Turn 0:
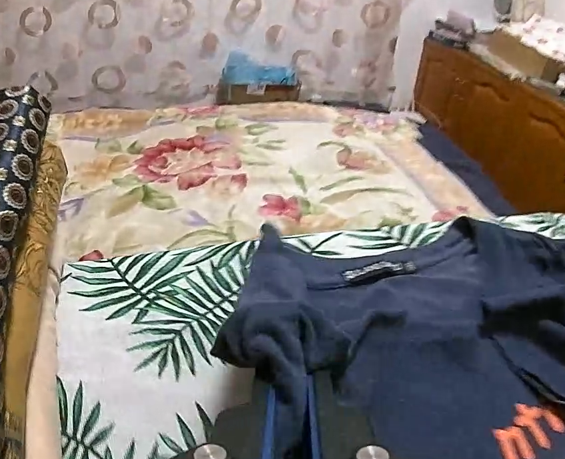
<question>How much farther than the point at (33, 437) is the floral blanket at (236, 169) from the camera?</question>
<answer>2.7 ft</answer>
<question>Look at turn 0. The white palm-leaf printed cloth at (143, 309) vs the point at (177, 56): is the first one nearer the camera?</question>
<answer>yes</answer>
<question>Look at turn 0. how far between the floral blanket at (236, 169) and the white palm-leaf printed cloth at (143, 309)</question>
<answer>2.5 ft</answer>
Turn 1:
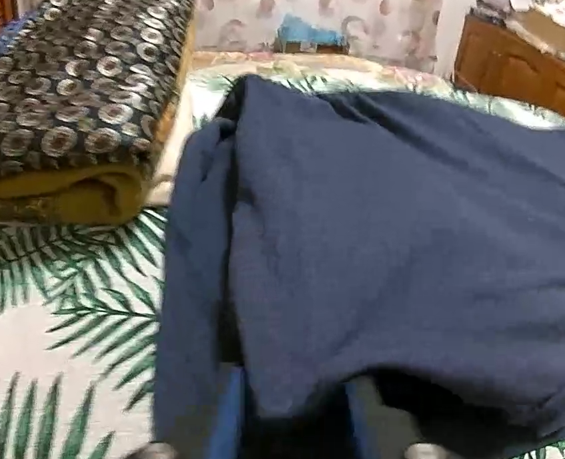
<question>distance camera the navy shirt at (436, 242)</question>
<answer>0.7 ft</answer>
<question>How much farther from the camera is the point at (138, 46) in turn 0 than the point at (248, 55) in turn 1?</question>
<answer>1.1 ft</answer>
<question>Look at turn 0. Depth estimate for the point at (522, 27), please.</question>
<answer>5.3 ft</answer>
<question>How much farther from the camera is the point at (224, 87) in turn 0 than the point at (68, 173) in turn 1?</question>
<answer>5.4 ft</answer>
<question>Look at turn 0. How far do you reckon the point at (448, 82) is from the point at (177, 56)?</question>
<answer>4.5 ft</answer>
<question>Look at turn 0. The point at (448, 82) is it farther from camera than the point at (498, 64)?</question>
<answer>yes</answer>
